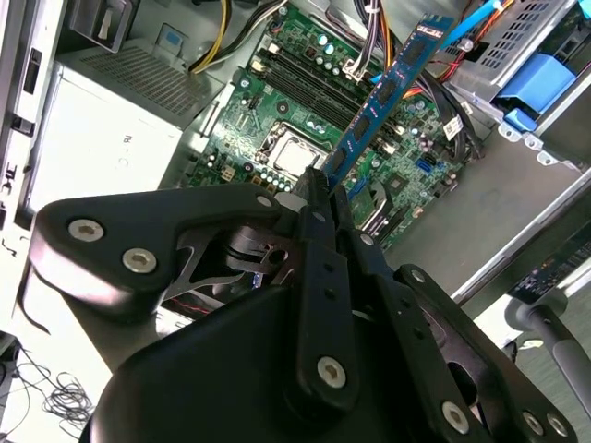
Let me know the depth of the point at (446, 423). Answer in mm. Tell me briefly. Roughly 64 millimeters.
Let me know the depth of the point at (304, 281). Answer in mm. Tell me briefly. Roughly 84 millimeters.
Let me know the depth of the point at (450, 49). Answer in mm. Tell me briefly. Roughly 297 millimeters.
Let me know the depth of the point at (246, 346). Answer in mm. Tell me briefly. Roughly 69 millimeters.
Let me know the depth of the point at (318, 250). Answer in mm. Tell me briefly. Roughly 99 millimeters.
